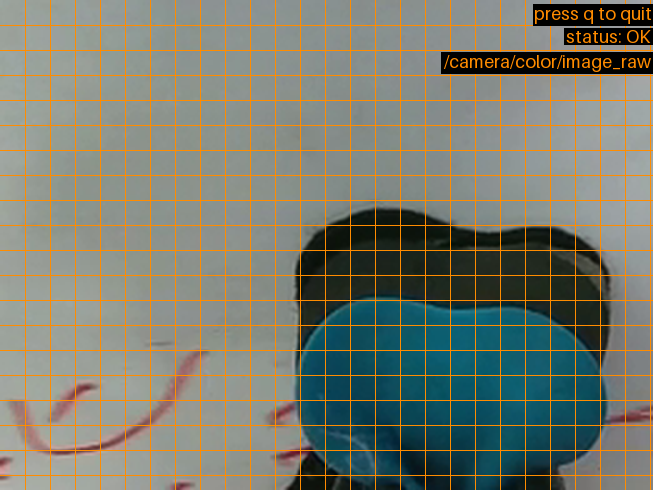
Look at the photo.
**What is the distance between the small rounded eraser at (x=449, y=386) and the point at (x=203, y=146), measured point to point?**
About 4.0 cm, straight-line.

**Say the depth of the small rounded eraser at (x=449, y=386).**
Depth: 11.3 cm.

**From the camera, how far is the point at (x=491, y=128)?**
Its depth is about 12.1 cm.

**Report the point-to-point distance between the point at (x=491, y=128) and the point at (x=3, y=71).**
That's roughly 5.2 cm.

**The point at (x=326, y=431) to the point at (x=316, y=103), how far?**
Around 3.6 cm, point to point.

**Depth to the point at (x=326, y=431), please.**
I'd say 11.8 cm.

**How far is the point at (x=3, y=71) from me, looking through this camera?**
Around 12.3 cm.

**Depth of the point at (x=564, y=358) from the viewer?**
That's 11.0 cm.

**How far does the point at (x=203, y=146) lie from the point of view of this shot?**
About 12.7 cm from the camera.

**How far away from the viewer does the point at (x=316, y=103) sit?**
It's roughly 12.3 cm from the lens.

